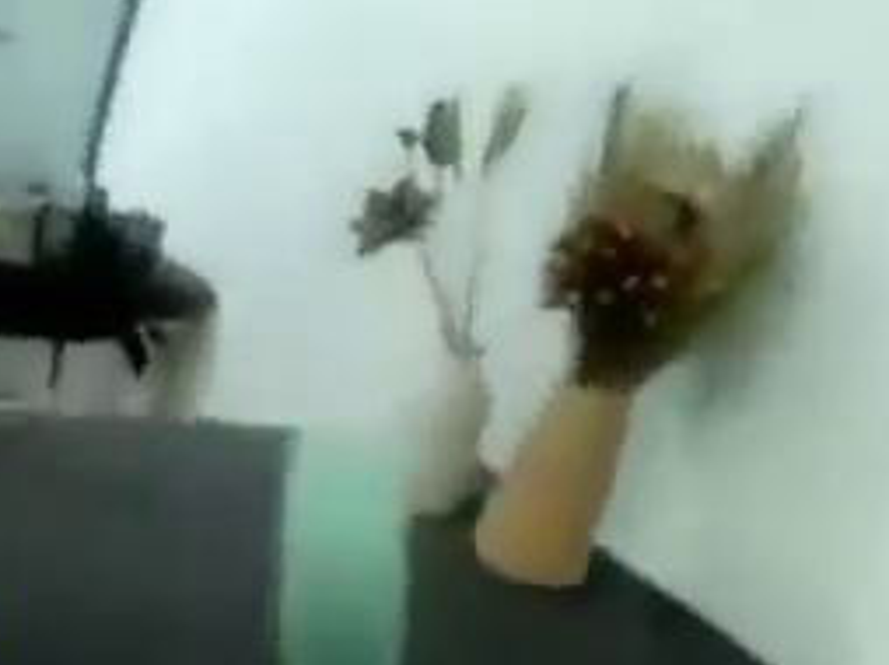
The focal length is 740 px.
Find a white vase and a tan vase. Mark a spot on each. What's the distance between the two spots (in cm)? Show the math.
White vase: pixel (453, 414), depth ≈ 53.5 cm
Tan vase: pixel (537, 523), depth ≈ 47.1 cm
Difference across the image ≈ 8.6 cm
Depth difference = 53.5 − 47.1 = 6.4 cm
Straight-line distance = √(difference across the image² + depth difference²) = √(8.6² + 6.4²) = 10.7 cm
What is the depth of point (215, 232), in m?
1.30
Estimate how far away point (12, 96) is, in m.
1.91
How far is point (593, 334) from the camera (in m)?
0.44
